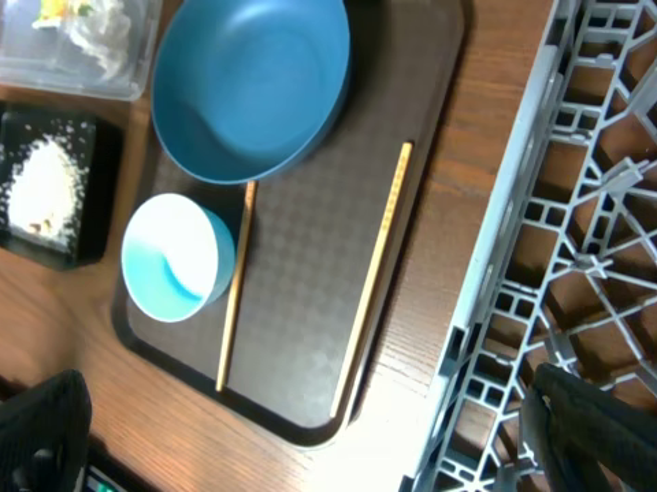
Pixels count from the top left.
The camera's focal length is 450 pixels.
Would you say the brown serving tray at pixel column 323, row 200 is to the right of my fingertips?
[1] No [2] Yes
2
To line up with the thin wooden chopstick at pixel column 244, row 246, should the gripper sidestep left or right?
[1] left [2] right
1
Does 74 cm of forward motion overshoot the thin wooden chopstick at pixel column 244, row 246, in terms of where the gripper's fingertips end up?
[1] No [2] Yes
2
